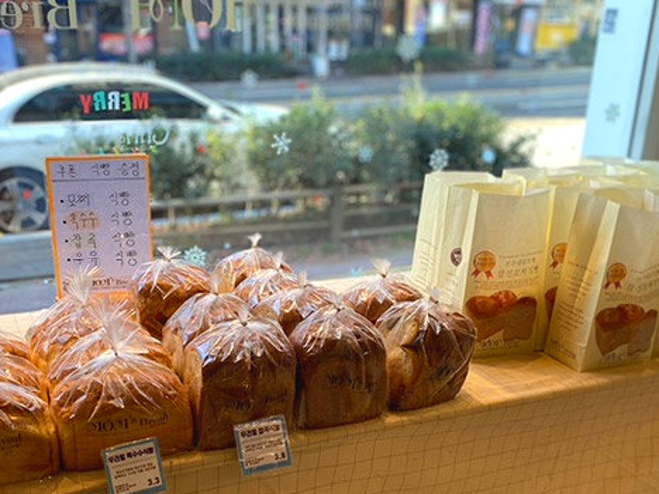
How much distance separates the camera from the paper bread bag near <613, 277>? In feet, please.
5.2

